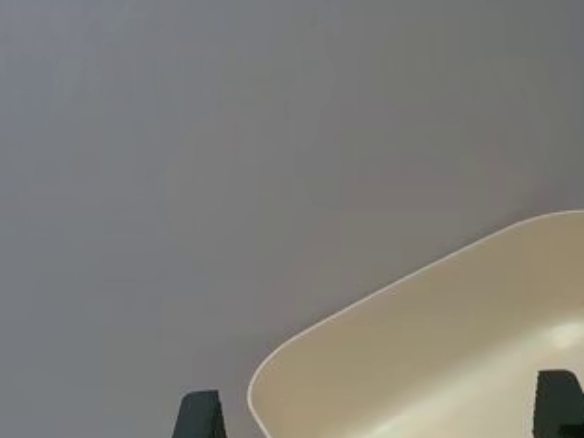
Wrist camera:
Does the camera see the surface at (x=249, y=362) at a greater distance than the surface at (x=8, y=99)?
Yes

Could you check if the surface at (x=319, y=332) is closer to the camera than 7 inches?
No

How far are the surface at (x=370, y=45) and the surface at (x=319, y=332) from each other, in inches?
6.2 inches

